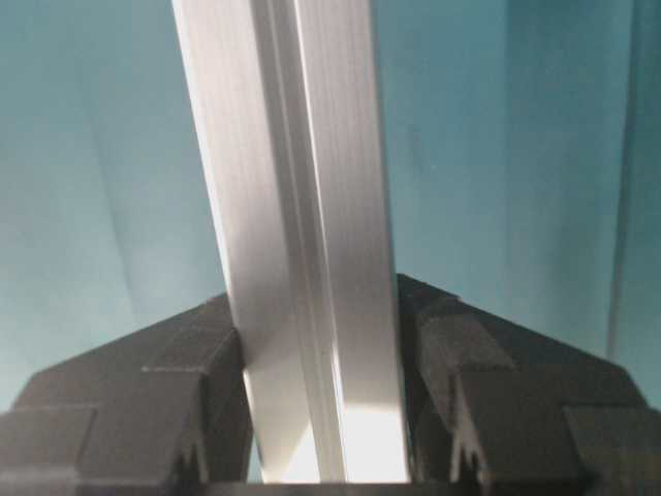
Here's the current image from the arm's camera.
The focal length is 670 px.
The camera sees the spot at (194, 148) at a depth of 42.3 cm.
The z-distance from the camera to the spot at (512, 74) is 39.4 cm.
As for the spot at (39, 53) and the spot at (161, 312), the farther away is the spot at (161, 312).
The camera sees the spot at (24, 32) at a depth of 40.0 cm.
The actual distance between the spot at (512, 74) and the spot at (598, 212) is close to 10.4 cm.
